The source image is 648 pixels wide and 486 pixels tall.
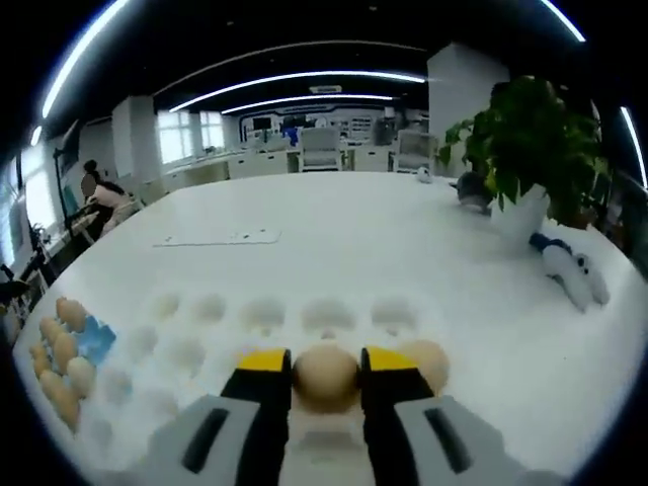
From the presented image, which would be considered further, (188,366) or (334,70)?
(334,70)

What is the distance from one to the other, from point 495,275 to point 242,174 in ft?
8.676

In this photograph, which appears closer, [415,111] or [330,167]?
[330,167]

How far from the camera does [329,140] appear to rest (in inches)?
82.83

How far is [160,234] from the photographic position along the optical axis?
39.4 cm

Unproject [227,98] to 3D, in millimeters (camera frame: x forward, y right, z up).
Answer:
(4416, -2821, 4329)

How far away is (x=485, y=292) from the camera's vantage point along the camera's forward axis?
0.647 feet

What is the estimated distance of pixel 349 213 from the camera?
423mm

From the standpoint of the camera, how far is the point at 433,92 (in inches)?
92.45

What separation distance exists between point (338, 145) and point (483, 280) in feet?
7.433

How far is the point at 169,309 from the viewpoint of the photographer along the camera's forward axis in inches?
7.58

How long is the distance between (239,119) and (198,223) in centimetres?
680.0

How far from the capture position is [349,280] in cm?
23.6

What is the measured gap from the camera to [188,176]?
2.487 m

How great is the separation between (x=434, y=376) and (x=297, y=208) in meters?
0.426

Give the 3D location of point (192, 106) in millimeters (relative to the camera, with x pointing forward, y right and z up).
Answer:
(4075, -3769, 4065)

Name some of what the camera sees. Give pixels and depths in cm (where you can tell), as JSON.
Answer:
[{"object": "egg tray", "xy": [207, 310], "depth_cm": 19.5}, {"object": "brown egg", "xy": [324, 378], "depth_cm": 9.5}, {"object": "blue tray", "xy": [93, 339]}, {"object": "potted plant", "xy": [531, 143]}]

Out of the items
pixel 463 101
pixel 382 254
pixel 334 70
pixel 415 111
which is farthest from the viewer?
pixel 415 111
